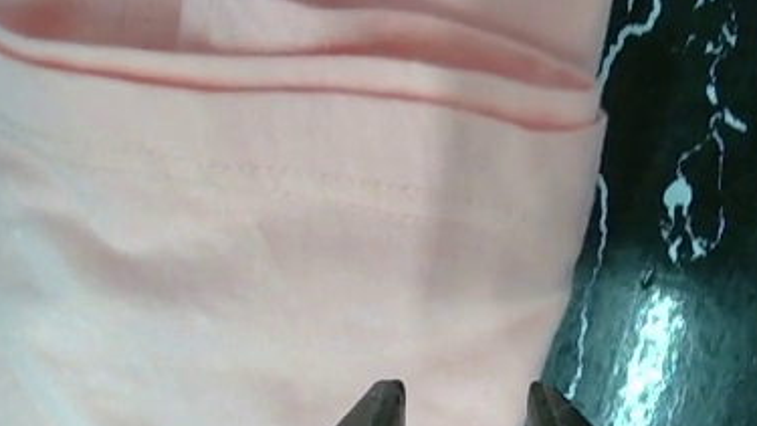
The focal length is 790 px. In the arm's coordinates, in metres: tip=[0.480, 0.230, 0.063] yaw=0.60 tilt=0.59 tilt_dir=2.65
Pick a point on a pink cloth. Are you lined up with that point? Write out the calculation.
Pink cloth: pixel (233, 73)
Going straight down, the gripper lands at: (503, 338)
Offset right in the image ≈ -0.054 m
Offset up in the image ≈ 0.056 m
Image right, in the arm's axes = (cos(yaw), sin(yaw)) = (cos(0.60), sin(0.60)) = (0.825, 0.565)
Image up, in the arm's axes = (-sin(yaw), cos(yaw)) = (-0.565, 0.825)
Move = offset right * image right + offset up * image up = -0.054 * (0.825, 0.565) + 0.056 * (-0.565, 0.825) = (-0.076, 0.016) m
Goal = tip + move = (0.480, 0.230) + (-0.076, 0.016) = (0.404, 0.246) m
Length of the move = sqrt((-0.076)^2 + 0.016^2) = 0.078 m
Lined up (within 0.02 m)? 0.078 >= 0.02, so no
